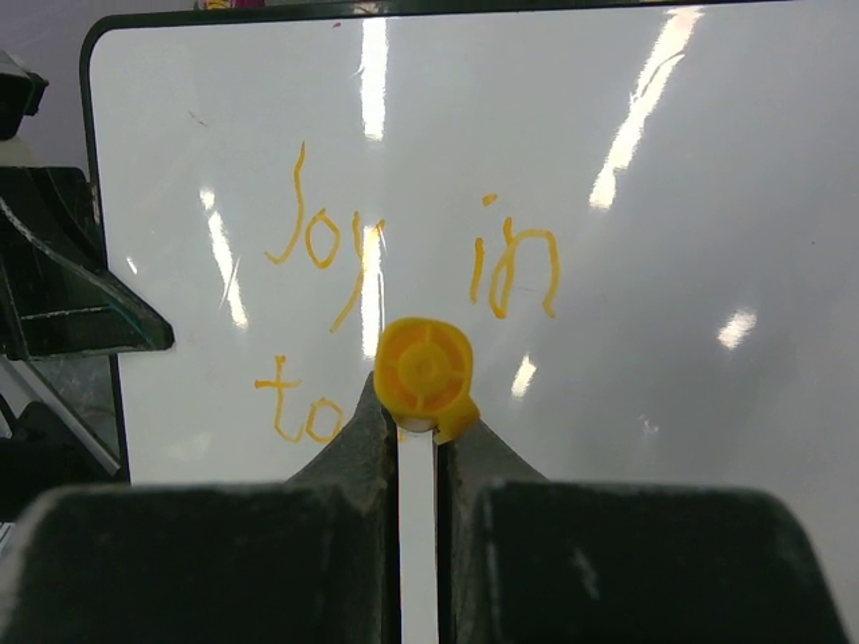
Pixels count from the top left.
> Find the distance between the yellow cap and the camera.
Approx. 2.8 inches.
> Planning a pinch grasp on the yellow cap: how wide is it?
Approx. 0.6 inches.
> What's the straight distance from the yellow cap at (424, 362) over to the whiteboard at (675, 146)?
Approx. 5.3 inches.
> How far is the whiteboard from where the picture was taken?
Approx. 6.4 inches.
